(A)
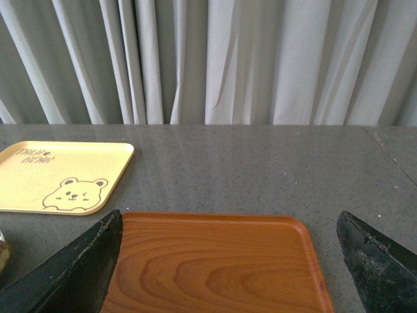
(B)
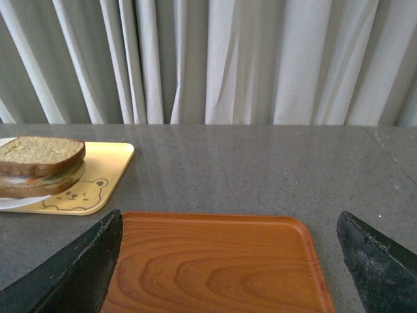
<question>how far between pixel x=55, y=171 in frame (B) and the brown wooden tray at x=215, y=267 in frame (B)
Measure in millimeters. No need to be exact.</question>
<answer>304</answer>
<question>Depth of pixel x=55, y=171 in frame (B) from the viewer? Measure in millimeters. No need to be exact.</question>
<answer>428</answer>
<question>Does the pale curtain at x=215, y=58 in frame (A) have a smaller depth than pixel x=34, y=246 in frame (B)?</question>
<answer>no</answer>
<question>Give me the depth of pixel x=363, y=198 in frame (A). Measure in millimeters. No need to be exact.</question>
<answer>452</answer>
